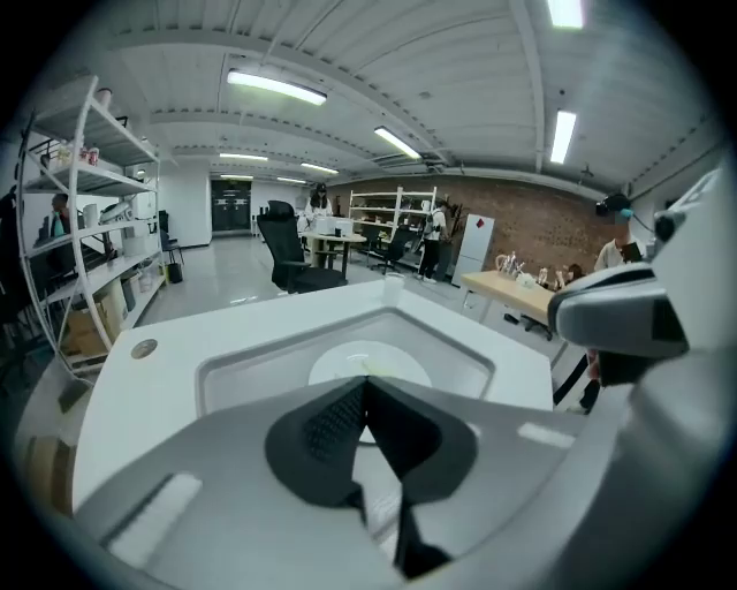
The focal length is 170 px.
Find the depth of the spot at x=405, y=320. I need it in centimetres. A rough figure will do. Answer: 32 cm from the camera.
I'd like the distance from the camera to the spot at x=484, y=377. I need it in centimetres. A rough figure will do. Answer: 20 cm from the camera.
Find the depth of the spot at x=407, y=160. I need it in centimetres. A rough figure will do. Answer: I'd estimate 294 cm.
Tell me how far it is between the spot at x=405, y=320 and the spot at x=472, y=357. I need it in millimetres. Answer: Estimated: 131 mm.
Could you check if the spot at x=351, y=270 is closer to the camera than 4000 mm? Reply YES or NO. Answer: YES.
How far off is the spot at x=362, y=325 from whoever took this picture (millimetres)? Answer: Its depth is about 279 mm.
